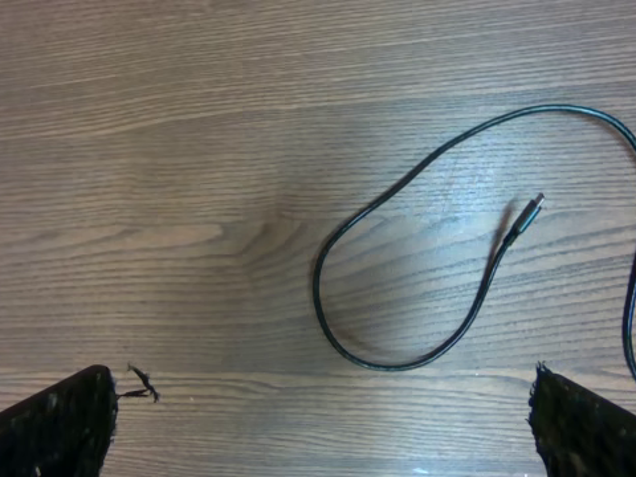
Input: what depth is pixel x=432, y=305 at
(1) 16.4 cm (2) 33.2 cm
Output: (2)
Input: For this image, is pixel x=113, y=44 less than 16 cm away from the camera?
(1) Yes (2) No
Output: (2)
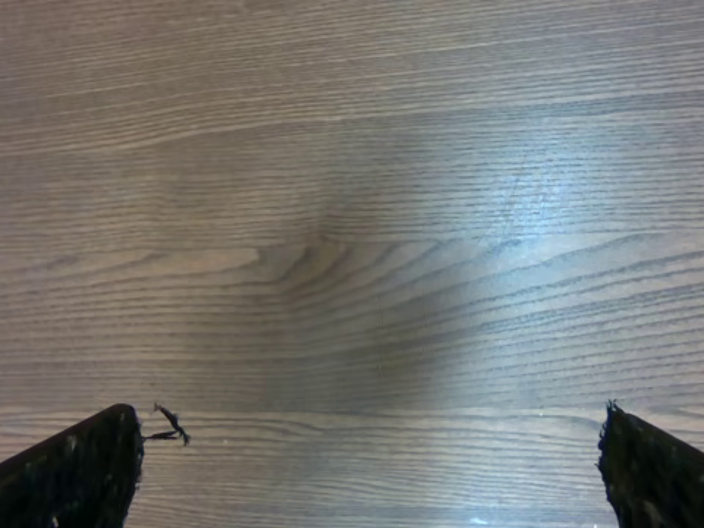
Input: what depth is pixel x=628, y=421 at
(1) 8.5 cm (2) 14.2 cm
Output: (1)
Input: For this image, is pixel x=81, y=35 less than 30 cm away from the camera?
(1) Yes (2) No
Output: (2)
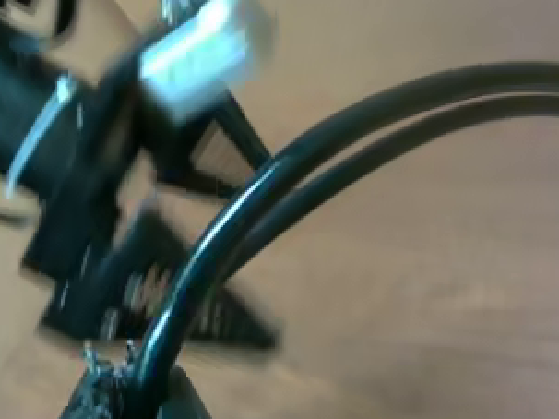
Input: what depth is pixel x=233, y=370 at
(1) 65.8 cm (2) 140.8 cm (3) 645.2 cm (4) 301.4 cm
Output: (1)
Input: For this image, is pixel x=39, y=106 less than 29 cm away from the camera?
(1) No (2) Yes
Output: (2)
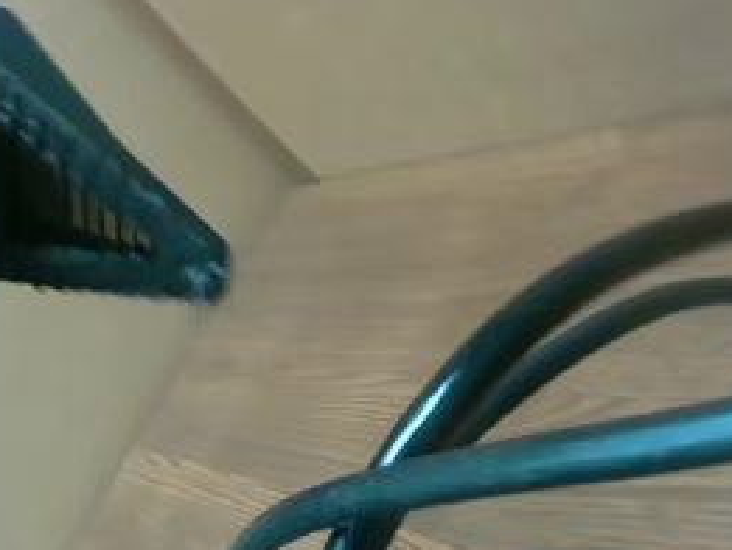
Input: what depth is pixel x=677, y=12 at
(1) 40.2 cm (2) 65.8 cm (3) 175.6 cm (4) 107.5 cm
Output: (2)
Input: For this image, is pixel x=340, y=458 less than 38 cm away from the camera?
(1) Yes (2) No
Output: (2)
